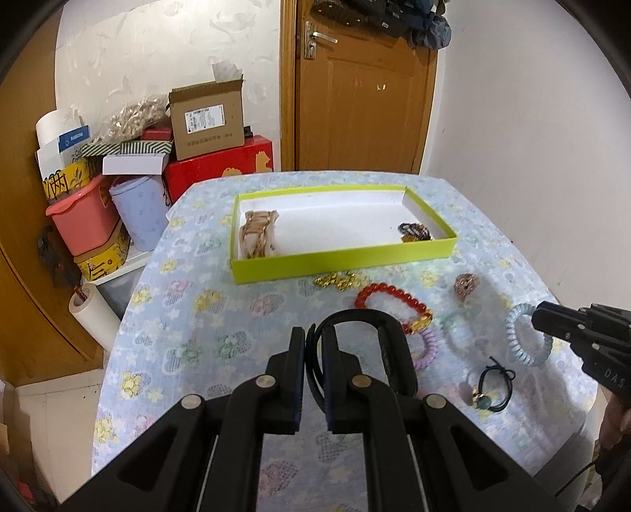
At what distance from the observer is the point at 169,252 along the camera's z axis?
0.286m

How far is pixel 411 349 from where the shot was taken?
0.197m

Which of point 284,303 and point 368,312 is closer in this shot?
point 368,312

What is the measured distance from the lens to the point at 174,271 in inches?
10.29

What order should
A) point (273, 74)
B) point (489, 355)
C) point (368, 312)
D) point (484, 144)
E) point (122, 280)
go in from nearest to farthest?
point (368, 312)
point (489, 355)
point (122, 280)
point (273, 74)
point (484, 144)

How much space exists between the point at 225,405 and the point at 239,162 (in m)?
0.855

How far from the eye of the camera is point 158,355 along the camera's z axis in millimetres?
181

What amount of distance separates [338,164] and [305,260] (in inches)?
40.20

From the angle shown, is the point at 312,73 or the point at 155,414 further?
the point at 312,73

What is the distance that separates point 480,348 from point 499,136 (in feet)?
4.221

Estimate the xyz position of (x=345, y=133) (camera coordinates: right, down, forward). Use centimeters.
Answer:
(15.7, -64.8, 101.0)

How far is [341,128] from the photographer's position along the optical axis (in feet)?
3.225

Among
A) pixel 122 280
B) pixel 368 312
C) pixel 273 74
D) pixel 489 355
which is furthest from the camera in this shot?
pixel 273 74

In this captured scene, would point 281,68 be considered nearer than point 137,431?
No

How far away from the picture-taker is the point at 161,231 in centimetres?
69.1

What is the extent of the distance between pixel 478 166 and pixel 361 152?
69.0cm

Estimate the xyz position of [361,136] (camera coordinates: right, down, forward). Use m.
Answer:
(0.245, -0.668, 1.053)

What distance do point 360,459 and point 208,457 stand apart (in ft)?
0.419

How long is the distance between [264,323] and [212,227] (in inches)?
7.48

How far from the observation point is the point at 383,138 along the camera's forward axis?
1114mm

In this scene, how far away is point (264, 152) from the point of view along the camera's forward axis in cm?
79.5

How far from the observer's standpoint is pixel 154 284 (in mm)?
244

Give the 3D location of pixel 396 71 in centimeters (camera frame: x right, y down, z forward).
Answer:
(42.1, -99.6, 85.3)
